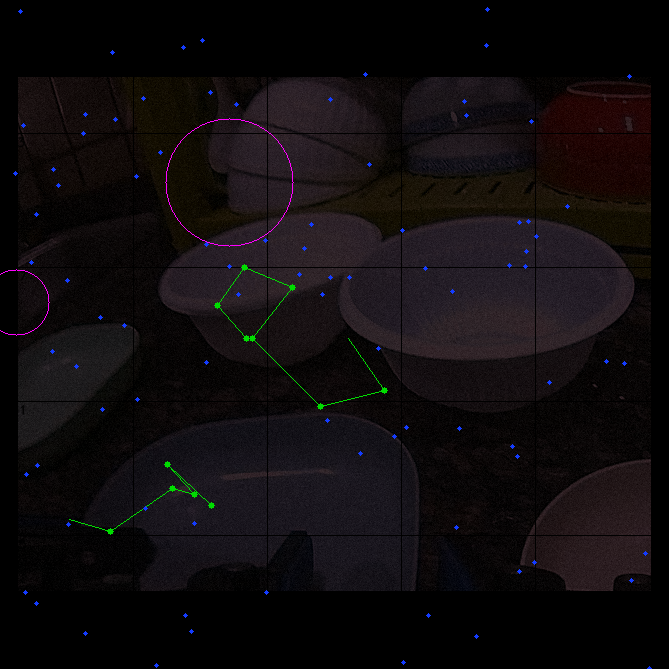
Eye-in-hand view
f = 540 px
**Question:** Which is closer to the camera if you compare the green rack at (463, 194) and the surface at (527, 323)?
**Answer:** the surface at (527, 323)

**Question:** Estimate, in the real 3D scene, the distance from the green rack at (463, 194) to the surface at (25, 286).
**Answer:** about 32.6 in

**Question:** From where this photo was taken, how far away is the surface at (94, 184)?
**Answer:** about 35.8 in

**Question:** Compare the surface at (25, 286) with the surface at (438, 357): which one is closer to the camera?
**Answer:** the surface at (438, 357)

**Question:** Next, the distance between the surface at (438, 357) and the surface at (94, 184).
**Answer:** about 35.7 in

